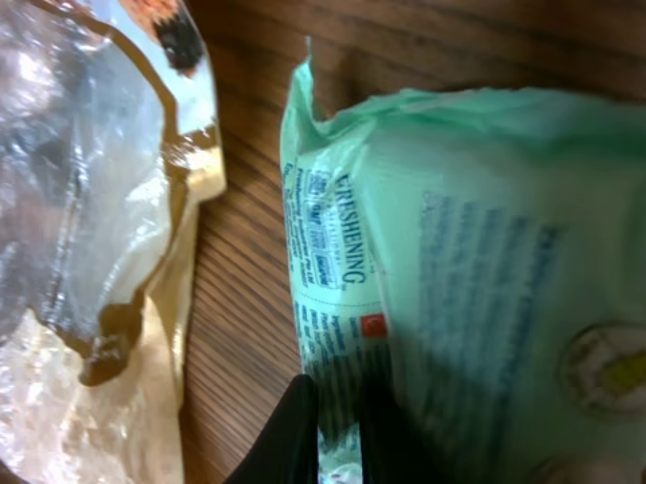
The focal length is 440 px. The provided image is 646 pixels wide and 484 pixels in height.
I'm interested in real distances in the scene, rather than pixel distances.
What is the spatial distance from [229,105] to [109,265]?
0.052 m

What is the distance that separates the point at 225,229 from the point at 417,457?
8.0 centimetres

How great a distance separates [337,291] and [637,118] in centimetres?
5.8

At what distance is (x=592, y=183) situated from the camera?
63 millimetres

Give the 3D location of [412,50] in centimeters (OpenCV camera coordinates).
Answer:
(1.8, -3.8, 8.5)

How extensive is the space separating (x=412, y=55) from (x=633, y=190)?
0.154 feet

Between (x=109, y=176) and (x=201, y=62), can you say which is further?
(x=109, y=176)

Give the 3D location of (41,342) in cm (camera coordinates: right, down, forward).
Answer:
(-8.2, 2.9, 13.2)

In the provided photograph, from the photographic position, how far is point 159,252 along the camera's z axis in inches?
4.48

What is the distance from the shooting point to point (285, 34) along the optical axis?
97 millimetres

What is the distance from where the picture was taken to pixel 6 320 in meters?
0.136

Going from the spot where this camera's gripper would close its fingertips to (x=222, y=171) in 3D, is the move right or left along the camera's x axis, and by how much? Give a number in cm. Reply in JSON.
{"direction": "left", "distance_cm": 2.9}

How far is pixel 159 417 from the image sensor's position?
13.9 centimetres

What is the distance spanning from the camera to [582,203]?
0.063 meters

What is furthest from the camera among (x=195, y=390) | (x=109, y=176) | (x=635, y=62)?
(x=195, y=390)

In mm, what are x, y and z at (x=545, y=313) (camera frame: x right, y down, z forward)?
(37, 12, 69)

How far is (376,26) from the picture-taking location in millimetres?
87

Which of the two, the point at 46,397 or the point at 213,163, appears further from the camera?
the point at 46,397

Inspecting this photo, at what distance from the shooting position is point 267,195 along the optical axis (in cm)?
11.1

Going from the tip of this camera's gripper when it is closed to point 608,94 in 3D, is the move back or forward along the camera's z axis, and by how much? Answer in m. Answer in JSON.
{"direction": "back", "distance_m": 0.025}

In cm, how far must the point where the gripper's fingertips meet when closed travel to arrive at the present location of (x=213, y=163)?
6.1

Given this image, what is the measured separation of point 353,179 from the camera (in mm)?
75

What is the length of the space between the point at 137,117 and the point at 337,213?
0.204ft

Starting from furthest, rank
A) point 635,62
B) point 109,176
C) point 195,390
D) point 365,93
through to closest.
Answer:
1. point 195,390
2. point 109,176
3. point 365,93
4. point 635,62

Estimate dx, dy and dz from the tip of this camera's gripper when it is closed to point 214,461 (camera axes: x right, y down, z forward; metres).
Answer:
(-0.043, 0.041, 0.057)
